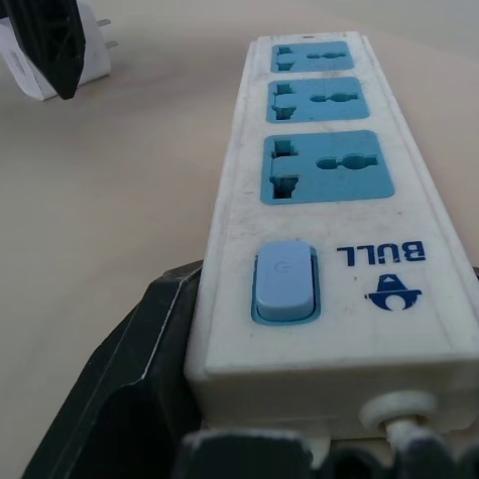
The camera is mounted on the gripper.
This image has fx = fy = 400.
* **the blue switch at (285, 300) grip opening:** 11mm
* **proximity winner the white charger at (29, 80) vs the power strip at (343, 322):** the power strip
